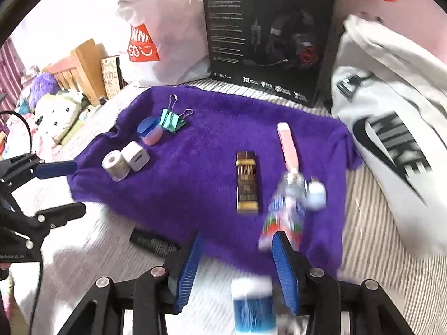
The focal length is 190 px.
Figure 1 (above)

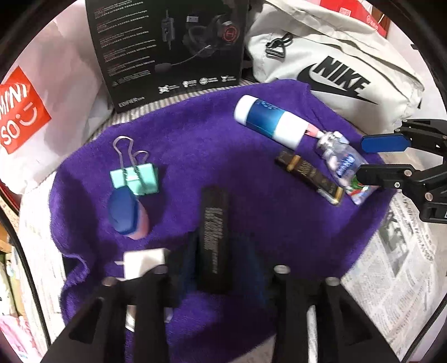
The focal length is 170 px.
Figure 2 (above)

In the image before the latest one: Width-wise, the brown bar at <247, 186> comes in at 0.024m.
